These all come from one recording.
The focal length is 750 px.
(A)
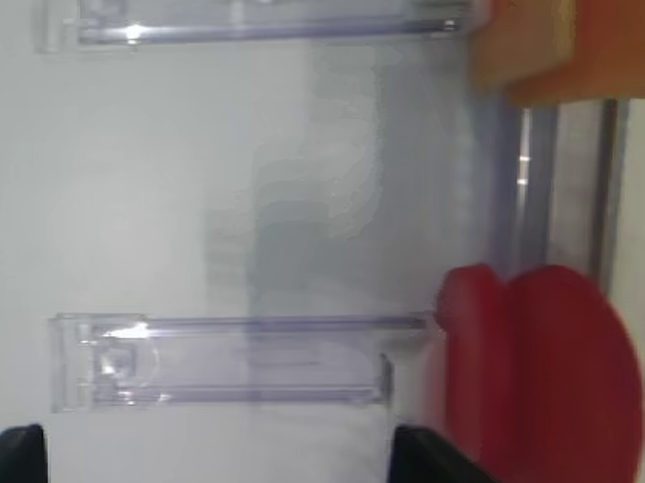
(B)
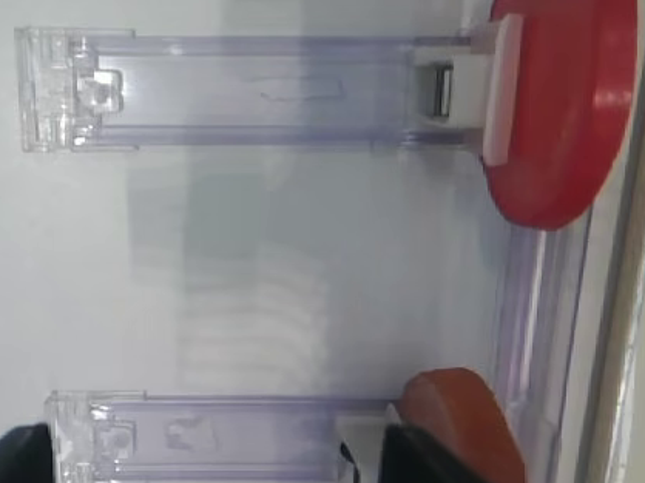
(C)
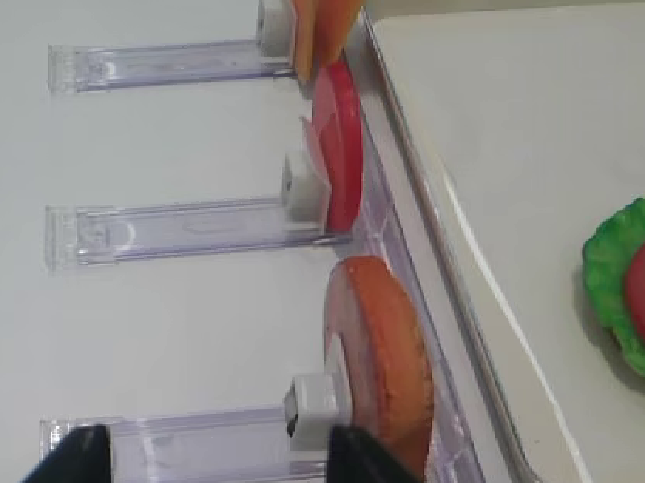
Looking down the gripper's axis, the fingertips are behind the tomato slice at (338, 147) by two hundred forty-four millimetres.
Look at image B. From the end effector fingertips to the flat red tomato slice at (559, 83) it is one hundred twenty-nine millimetres.
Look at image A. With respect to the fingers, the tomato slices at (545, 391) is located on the right.
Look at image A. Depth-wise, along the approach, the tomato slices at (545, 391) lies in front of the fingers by eighty-one millimetres.
